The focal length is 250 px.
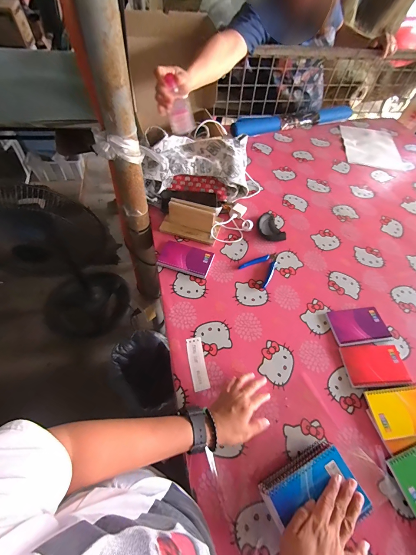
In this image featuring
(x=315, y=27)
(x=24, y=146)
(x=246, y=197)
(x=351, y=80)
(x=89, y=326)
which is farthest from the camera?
(x=24, y=146)

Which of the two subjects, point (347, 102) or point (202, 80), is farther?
point (347, 102)

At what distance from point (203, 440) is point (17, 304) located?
4.791ft

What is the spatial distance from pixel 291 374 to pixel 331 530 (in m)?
0.231

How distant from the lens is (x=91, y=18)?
1.147 ft

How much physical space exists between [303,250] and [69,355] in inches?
49.50

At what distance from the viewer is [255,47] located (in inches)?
34.52

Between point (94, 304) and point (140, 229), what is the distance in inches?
36.45

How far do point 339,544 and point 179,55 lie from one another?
1.238 metres

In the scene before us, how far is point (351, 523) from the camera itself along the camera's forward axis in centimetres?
34.9

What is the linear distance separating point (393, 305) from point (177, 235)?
0.585m

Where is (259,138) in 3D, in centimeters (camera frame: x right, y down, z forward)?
(20.8, -55.8, 101.2)

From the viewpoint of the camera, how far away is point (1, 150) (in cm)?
197.3

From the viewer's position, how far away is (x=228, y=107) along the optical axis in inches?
41.31

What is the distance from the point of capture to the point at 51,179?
6.196ft

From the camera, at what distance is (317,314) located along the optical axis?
60.2 centimetres

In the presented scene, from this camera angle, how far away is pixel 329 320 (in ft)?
1.944

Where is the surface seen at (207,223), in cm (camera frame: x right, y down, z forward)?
(-0.1, -14.4, 68.0)

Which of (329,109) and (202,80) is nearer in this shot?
(202,80)

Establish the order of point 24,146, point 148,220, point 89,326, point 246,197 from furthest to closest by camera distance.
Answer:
point 24,146 → point 89,326 → point 246,197 → point 148,220

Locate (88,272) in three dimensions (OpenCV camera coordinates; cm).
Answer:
(-67.8, -3.1, 143.0)

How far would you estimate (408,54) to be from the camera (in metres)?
1.052

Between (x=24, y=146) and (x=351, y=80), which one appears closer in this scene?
(x=351, y=80)
